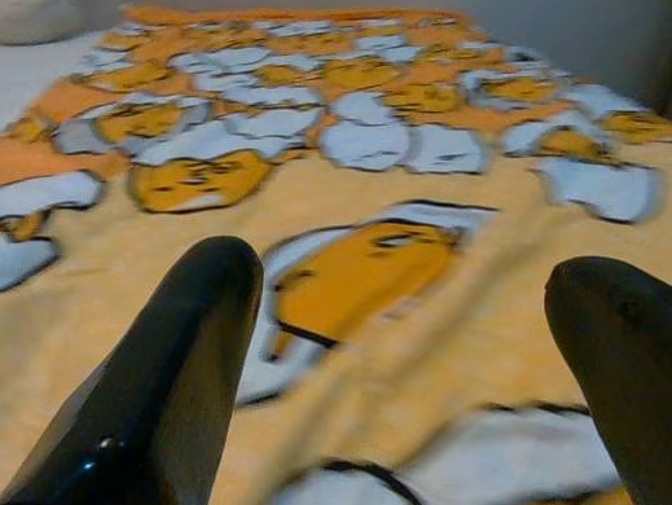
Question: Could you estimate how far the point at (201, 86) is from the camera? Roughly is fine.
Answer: 74 centimeters

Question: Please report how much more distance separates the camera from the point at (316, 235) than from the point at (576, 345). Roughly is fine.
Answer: 31 centimeters

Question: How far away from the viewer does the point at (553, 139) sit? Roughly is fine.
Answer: 54 centimeters

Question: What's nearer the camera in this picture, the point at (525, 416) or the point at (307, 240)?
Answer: the point at (525, 416)

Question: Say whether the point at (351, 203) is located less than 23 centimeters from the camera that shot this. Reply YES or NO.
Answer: NO

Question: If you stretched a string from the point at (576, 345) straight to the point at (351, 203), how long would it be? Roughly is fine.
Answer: 36 centimeters

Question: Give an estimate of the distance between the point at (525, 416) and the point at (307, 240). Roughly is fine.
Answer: 20 centimeters

